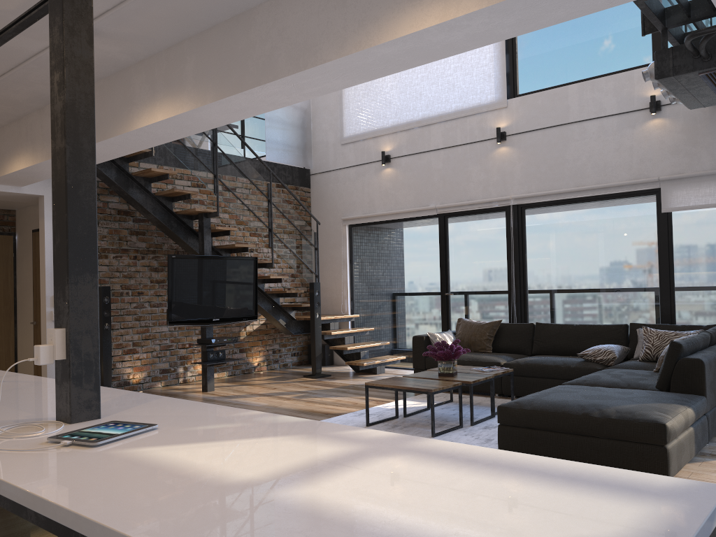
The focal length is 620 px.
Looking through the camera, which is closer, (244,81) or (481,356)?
(244,81)

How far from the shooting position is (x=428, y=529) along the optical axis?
1002 millimetres

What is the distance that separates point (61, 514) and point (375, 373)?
6894 millimetres

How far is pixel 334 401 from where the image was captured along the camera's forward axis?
20.0 feet

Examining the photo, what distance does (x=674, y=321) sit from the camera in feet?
20.5

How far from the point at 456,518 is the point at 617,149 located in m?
6.32

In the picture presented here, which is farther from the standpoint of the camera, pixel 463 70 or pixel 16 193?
pixel 463 70

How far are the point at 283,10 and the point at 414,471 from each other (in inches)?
106

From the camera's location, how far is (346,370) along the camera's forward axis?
8405 millimetres

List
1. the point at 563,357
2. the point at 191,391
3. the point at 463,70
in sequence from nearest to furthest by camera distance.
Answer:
the point at 563,357, the point at 191,391, the point at 463,70

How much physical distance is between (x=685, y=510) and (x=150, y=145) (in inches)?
173

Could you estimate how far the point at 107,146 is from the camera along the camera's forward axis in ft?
15.2

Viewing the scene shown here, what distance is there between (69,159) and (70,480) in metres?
1.05

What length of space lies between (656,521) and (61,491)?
111 centimetres

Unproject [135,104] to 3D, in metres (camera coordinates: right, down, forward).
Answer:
(-1.50, -1.17, 4.19)

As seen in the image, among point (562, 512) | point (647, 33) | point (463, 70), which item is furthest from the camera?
point (463, 70)

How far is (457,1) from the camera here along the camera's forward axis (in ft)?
8.47

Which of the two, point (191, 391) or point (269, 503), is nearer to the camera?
point (269, 503)

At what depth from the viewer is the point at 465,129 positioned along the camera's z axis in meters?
7.72

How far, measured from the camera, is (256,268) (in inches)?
288

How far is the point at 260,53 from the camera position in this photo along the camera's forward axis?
11.1ft

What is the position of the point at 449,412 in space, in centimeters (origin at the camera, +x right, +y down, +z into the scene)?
(80, 117, 541)

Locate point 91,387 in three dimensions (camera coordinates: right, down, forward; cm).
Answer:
(-84, 35, 196)
